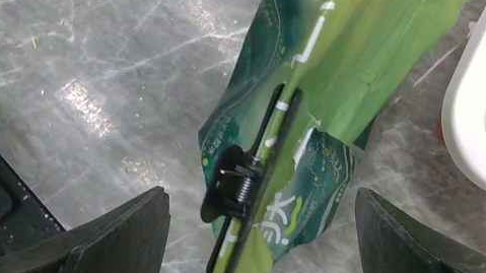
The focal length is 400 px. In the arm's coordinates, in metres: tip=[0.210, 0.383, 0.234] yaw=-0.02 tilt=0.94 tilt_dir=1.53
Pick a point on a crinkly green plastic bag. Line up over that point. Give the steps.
Crinkly green plastic bag: at (351, 11)
Spot straight below the gripper: (261, 191)
Offset right in the picture ≈ 0.042 m
Offset up in the picture ≈ 0.084 m
Picture right, in the arm's axes = (cos(yaw), sin(yaw)) = (cos(-0.02), sin(-0.02)) = (1.000, -0.020)
Picture up, in the arm's axes = (-sin(yaw), cos(yaw)) = (0.020, 1.000)
Move = offset right × picture right + offset up × picture up = 0.042 × (1.000, -0.020) + 0.084 × (0.020, 1.000) = (0.044, 0.083) m
New position = tip + move = (0.210, 0.383) + (0.044, 0.083) = (0.254, 0.466) m
Distance to move = √(0.044² + 0.083²) = 0.094 m
Already lined up (within 0.02 m)? 0.094 ≥ 0.02, so no
